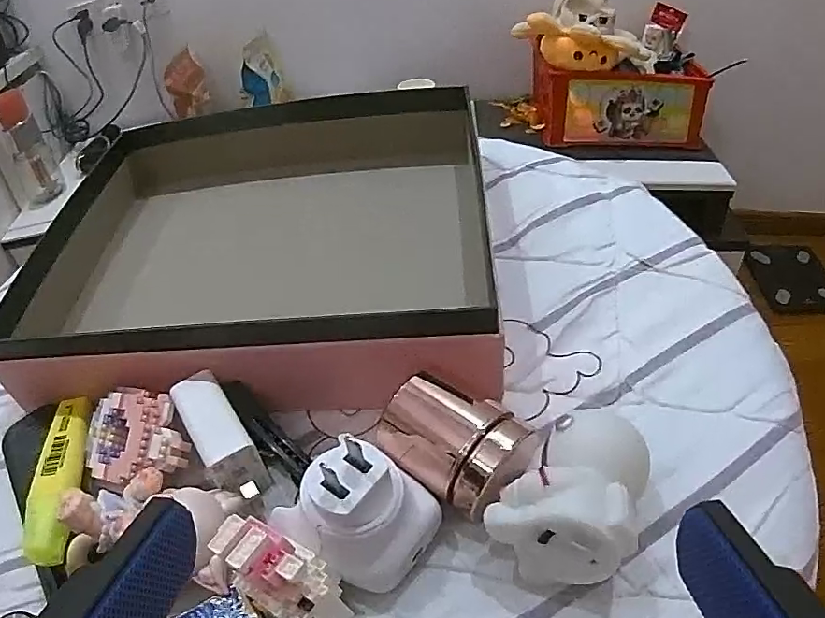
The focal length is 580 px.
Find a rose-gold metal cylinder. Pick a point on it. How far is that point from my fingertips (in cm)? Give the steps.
Where the fingertips would meet: at (438, 502), depth ≈ 12.9 cm
Rose-gold metal cylinder: at (458, 446), depth ≈ 21.5 cm
Ahead = object depth − fingertip depth = 21.5 − 12.9 = 8.6 cm
Right of the fingertips ≈ 0.8 cm
Down from the fingertips ≈ 0.2 cm
Total distance = √(ahead² + right² + down²) = √(8.6² + 0.8² + 0.2²) = 8.6 cm
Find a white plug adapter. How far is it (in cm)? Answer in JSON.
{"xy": [365, 516], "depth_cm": 19.0}
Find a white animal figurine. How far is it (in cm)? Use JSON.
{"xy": [571, 516], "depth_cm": 18.0}
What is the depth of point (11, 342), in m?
0.24
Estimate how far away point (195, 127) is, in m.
0.40
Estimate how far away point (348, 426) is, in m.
0.27
